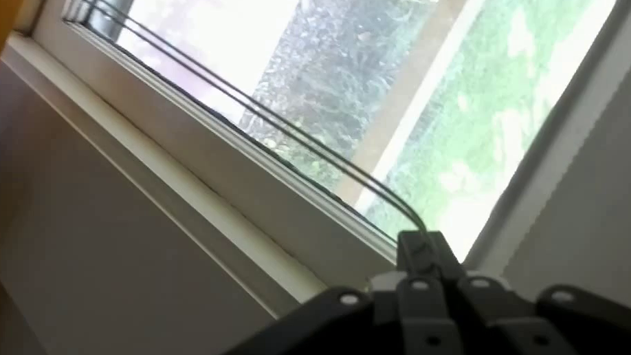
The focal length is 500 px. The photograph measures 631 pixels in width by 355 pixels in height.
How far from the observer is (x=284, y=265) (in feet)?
1.036

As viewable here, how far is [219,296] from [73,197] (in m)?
0.173

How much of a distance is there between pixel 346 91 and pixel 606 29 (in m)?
0.211

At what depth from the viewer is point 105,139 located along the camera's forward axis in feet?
1.312

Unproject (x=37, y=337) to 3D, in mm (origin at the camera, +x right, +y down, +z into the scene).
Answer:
(-215, 124, 394)

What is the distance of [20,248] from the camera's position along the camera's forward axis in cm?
42.1

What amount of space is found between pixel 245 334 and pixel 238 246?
2.21 inches

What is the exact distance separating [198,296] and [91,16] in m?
0.422

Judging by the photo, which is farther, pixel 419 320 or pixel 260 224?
pixel 260 224

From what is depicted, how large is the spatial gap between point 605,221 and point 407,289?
10.2 centimetres

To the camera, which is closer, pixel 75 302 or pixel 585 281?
pixel 585 281

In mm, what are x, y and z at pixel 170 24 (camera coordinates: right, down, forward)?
(-150, -159, 541)

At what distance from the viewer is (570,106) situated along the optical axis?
0.196 m

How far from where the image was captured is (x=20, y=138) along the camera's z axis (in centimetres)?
45.2

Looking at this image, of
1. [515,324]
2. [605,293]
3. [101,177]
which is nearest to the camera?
[515,324]

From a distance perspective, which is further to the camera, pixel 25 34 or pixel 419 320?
pixel 25 34

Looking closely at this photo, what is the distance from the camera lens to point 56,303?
379 mm

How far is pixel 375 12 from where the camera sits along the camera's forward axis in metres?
0.388

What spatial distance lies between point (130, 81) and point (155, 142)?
0.251 ft

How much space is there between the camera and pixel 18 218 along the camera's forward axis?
1.417 feet

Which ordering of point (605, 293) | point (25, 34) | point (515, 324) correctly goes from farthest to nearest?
point (25, 34), point (605, 293), point (515, 324)

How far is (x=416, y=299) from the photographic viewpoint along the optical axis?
0.393ft

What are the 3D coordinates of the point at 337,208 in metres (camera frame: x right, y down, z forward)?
(0.015, 0.021, 0.343)
